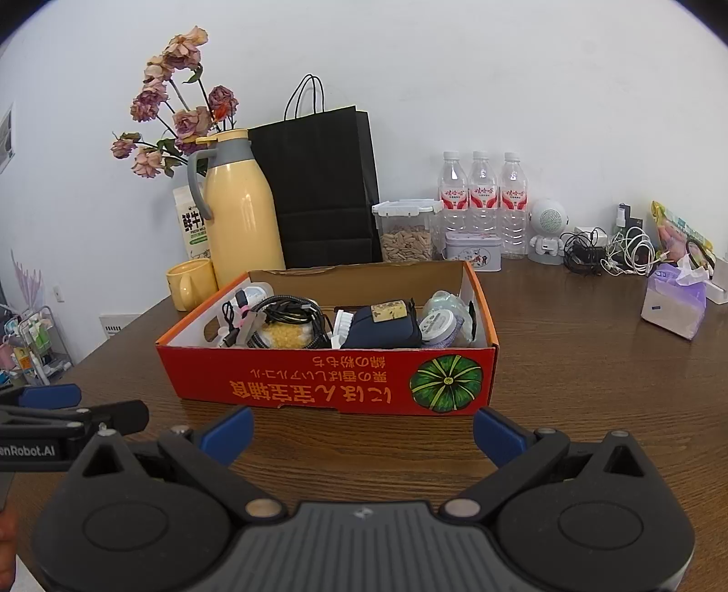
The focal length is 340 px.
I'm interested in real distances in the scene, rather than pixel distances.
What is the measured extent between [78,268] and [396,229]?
1.38 meters

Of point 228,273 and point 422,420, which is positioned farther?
point 228,273

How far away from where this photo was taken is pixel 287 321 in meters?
0.34

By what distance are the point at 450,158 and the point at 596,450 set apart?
67.7cm

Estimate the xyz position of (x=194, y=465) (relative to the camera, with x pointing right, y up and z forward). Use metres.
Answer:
(-0.040, -0.032, 0.067)

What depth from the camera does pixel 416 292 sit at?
0.47 meters

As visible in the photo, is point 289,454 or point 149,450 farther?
point 289,454

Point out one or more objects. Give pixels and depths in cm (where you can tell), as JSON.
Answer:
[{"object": "dark navy fabric pouch", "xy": [384, 330], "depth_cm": 30.2}, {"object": "pink tie", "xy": [244, 311]}, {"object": "round white-lidded jar", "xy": [437, 326], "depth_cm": 31.5}]

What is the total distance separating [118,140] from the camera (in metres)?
0.55

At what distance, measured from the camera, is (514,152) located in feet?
1.97

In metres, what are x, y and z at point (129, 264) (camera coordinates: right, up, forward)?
(-0.832, 0.225, 0.971)

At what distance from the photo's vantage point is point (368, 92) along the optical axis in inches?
23.81

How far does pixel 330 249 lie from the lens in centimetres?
67.8

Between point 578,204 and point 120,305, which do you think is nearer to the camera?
point 578,204

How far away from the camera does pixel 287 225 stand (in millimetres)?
681

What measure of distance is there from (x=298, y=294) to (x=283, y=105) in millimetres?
498

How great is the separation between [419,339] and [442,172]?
508mm

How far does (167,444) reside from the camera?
2.88 inches
